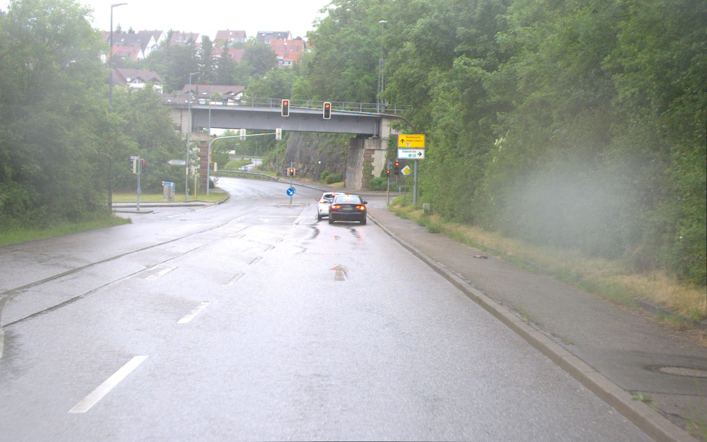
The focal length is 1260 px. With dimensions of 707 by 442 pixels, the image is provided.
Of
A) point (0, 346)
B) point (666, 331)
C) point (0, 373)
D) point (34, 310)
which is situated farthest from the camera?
point (34, 310)

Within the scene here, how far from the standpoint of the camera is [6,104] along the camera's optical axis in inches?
1595

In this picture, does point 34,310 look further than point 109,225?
No

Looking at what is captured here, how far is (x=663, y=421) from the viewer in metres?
8.06

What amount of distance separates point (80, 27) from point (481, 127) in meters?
15.5

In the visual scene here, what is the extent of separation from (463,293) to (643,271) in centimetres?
437

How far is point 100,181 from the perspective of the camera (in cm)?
5626

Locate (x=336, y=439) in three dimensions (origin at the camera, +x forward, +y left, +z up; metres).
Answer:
(7.62, 0.09, -1.34)

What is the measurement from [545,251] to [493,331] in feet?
52.3

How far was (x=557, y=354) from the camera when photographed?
11.8 metres

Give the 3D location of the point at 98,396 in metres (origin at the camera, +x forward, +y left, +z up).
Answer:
(9.36, 1.88, -1.32)

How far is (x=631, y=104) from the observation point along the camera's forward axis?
88.8ft

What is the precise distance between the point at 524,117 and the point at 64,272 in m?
20.1

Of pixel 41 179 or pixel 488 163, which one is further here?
pixel 488 163

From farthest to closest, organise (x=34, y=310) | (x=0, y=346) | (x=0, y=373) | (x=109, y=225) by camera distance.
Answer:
(x=109, y=225) > (x=34, y=310) > (x=0, y=346) > (x=0, y=373)

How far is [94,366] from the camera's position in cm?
1073

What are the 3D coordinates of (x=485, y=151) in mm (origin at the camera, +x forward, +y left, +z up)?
(47174, -5028, 2428)

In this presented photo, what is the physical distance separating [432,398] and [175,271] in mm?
14397

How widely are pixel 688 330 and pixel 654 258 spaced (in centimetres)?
663

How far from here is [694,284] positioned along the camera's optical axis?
18341mm

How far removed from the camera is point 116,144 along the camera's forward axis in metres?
53.9

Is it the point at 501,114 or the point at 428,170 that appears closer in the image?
the point at 501,114

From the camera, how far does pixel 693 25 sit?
19.7 metres
